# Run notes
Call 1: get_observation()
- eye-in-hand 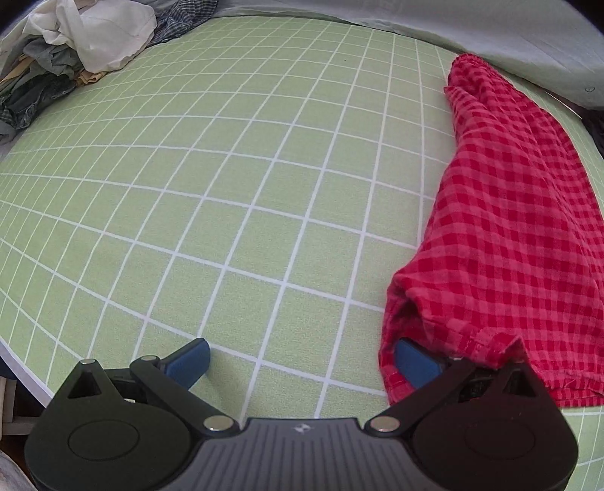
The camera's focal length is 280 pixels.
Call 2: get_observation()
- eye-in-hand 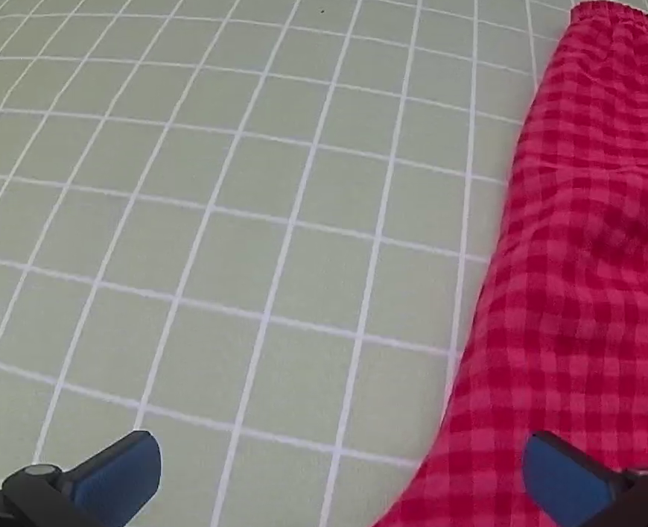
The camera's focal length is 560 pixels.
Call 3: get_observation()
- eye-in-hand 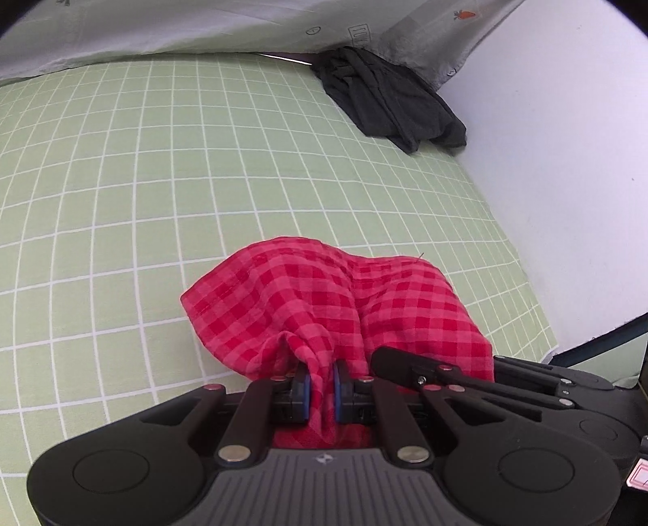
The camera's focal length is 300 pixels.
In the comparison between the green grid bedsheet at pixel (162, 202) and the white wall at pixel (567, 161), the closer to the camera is the green grid bedsheet.
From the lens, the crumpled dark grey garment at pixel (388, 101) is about 44.1 centimeters away.
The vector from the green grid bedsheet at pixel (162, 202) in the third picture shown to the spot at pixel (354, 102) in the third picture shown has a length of 36.2 centimeters.
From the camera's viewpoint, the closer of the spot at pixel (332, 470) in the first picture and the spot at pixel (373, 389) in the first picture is the spot at pixel (332, 470) in the first picture.
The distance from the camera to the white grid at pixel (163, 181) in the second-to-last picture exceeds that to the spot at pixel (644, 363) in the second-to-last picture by 5.5 centimeters.
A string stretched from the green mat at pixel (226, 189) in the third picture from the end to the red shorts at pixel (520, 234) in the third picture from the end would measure 20.4 centimeters.
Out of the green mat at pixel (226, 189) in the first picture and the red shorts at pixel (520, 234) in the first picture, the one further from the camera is the green mat.
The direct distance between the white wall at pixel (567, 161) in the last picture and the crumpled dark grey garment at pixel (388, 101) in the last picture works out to 33.7 centimeters.
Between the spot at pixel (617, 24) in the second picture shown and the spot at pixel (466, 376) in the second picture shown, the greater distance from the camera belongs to the spot at pixel (617, 24) in the second picture shown.
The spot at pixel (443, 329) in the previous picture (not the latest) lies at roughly 21.8 centimeters from the camera.
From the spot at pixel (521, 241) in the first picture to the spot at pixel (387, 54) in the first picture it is 32.3 centimeters.
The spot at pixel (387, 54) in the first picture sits 29.0 centimeters from the camera.
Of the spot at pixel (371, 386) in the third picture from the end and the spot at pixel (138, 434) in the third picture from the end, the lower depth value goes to the spot at pixel (138, 434) in the third picture from the end.
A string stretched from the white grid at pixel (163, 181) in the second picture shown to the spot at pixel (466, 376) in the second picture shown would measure 16.1 centimeters.
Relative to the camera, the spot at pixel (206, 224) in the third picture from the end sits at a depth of 17.7 centimeters.
